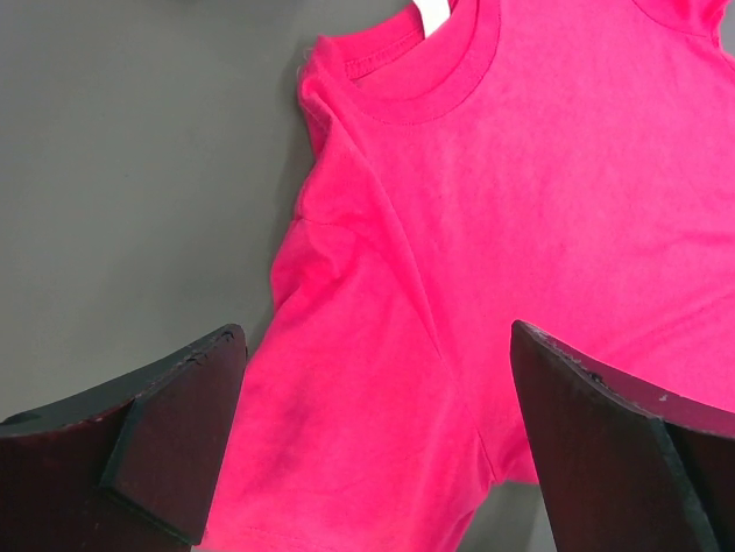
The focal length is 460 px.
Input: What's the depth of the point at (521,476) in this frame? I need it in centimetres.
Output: The distance from the camera to the point at (521,476) is 29.1 cm.
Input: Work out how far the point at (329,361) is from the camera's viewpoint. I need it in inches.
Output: The distance between the lens and the point at (329,361) is 10.2 in.
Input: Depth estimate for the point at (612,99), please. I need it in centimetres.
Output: The point at (612,99) sits 35.9 cm from the camera.
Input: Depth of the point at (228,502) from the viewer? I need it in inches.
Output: The point at (228,502) has a depth from the camera of 9.2 in.
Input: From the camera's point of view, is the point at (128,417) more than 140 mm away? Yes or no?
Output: no
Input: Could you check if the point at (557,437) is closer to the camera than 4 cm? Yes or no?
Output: no
